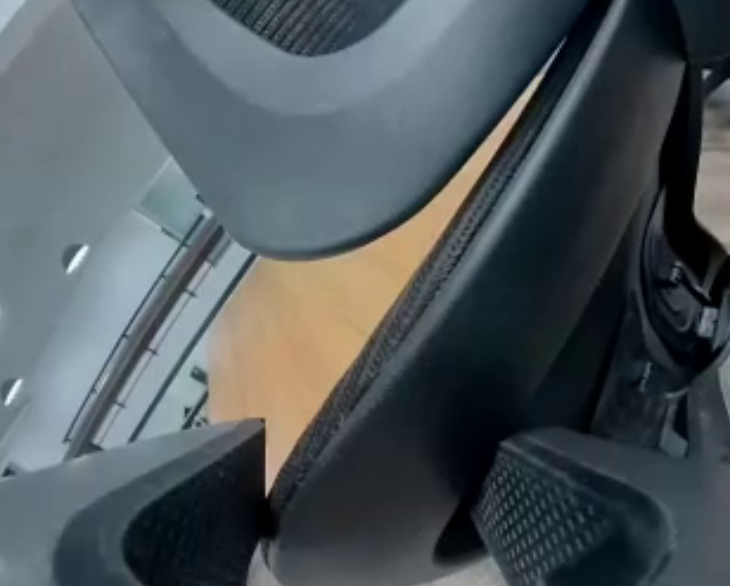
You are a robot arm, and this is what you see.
The spot at pixel (x=269, y=323) sits 0.98 m from the camera.
A string stretched from the spot at pixel (x=269, y=323) to the spot at pixel (x=79, y=181) would measure 5.16 m.
The 3D distance between the spot at pixel (x=129, y=129) and the spot at pixel (x=318, y=352) comes to 5.68 m.
The straight-line distance between the spot at pixel (x=39, y=290) and the spot at pixel (x=27, y=281) is 0.37 m.
